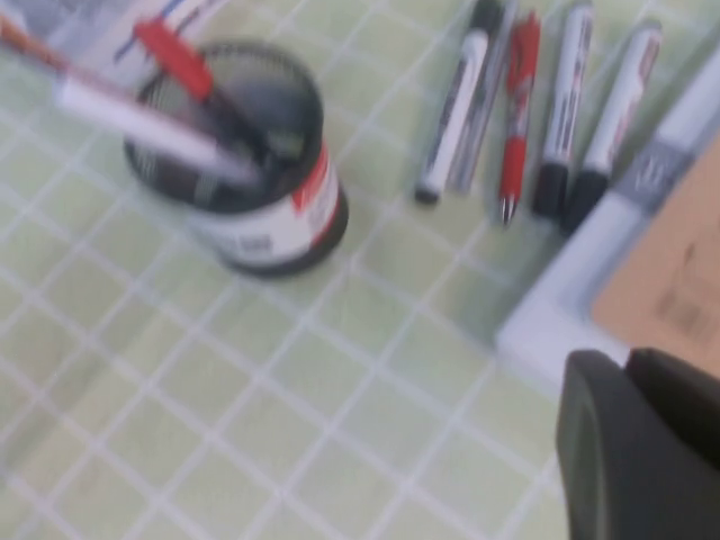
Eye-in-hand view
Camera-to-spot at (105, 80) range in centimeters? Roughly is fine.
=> 44 cm
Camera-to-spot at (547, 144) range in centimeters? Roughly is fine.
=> 38 cm
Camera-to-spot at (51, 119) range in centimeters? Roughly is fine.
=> 45 cm
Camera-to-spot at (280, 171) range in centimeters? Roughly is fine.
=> 31 cm
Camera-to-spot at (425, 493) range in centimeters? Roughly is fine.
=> 32 cm
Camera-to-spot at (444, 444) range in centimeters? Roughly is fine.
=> 33 cm
